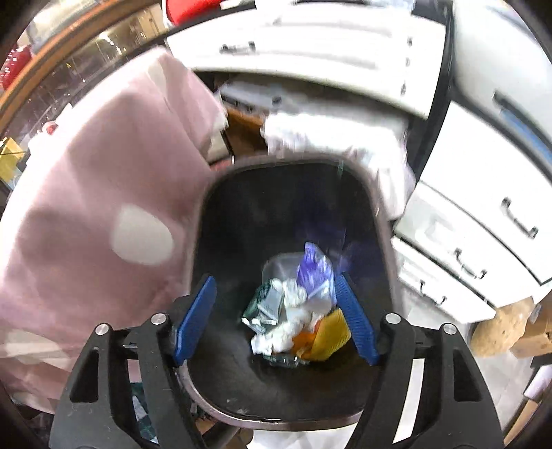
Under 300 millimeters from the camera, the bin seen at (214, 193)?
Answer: Yes.
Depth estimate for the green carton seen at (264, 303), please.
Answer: 339 millimeters.
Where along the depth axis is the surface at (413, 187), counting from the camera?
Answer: 340 millimeters.
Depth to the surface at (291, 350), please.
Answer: 344 millimeters.
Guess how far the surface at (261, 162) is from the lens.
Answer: 262 millimeters.
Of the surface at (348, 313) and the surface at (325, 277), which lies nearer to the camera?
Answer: The surface at (348, 313).
